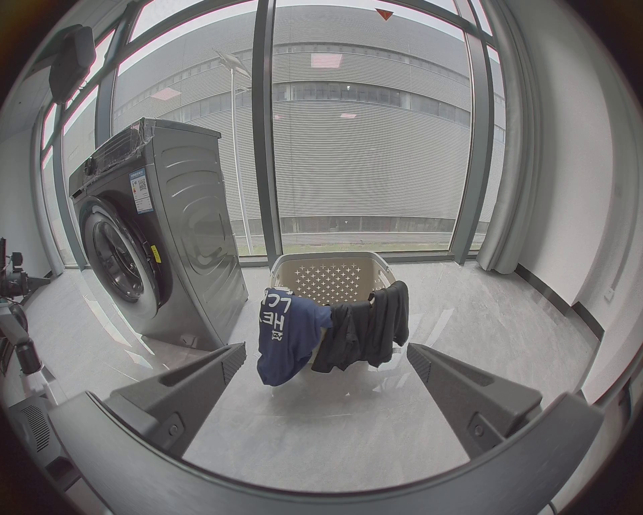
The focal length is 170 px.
[request] How far is the spot at column 224, row 260 beyond the spot at column 185, row 205 as seen from the camera?
[reply] 0.248 metres
[request] How far away does the spot at column 351, row 190 sit from the point where this was shot?
[reply] 1.103 metres
[request] Between the spot at column 175, row 237 and the spot at column 315, row 124, which is further from where the shot was taken?
[reply] The spot at column 315, row 124
[request] How far is the spot at column 313, row 168 from me, looking through this camera?
[reply] 1.024 metres
[request] Depth reading at the spot at column 378, row 393?
[reply] 0.490 metres
[request] Tell me how far it is between the spot at column 351, row 190 and the spot at column 378, row 393.
[reply] 1.096 metres
